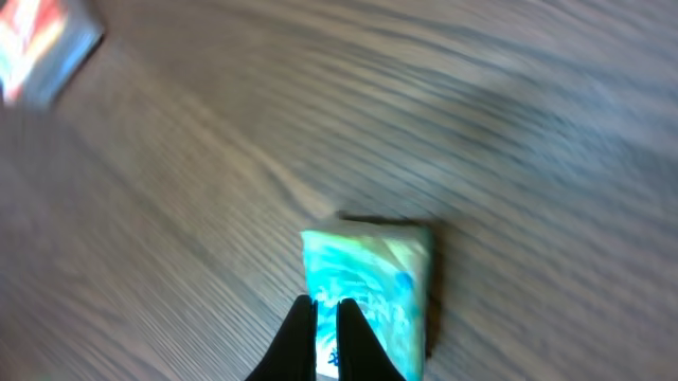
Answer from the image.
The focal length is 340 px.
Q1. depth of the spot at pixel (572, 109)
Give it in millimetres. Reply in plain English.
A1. 135 millimetres, roughly.

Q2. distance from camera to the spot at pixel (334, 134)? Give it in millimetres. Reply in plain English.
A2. Around 173 millimetres.

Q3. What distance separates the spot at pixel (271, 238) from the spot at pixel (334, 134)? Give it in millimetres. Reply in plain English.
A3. Around 67 millimetres, point to point.

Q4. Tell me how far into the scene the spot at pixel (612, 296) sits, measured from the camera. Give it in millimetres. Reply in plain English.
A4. Roughly 135 millimetres.

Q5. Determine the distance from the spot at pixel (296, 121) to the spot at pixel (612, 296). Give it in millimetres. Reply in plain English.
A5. About 159 millimetres.

